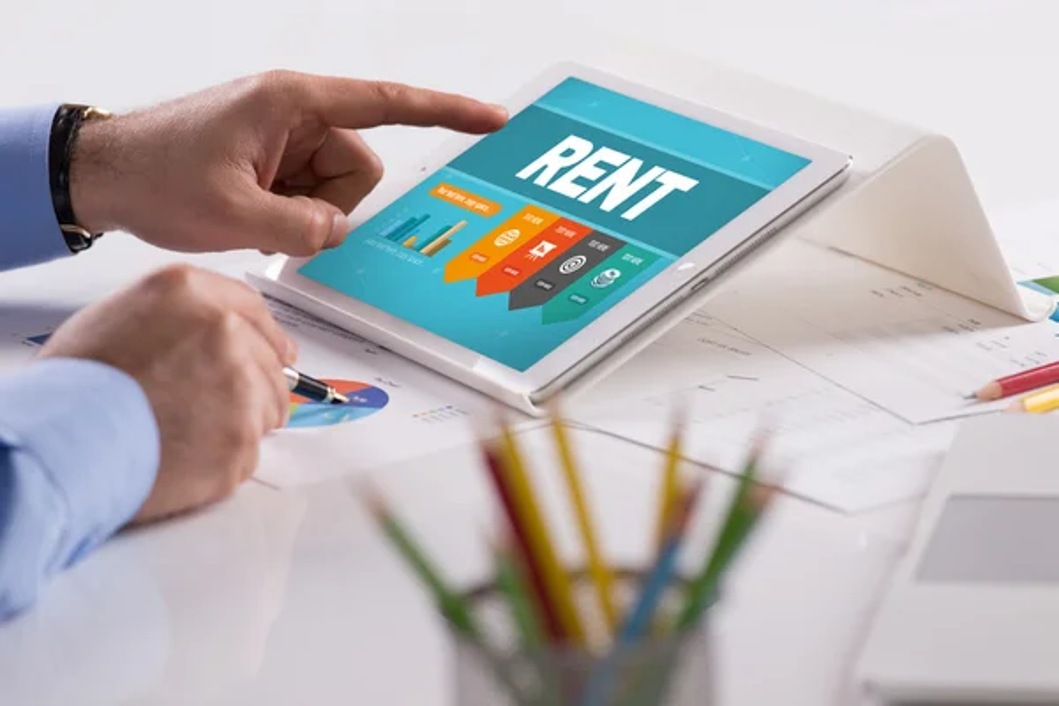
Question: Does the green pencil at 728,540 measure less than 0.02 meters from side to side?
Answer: yes

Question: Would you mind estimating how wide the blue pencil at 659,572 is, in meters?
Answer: About 0.007 meters, judging by the image.

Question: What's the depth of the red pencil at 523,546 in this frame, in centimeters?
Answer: About 83.9 centimeters.

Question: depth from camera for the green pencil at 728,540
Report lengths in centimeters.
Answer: The green pencil at 728,540 sits about 83.1 centimeters away.

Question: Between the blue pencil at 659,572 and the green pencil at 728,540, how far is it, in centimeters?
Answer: I'd say 2.6 centimeters.

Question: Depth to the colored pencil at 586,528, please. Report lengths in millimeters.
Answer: About 882 millimeters.

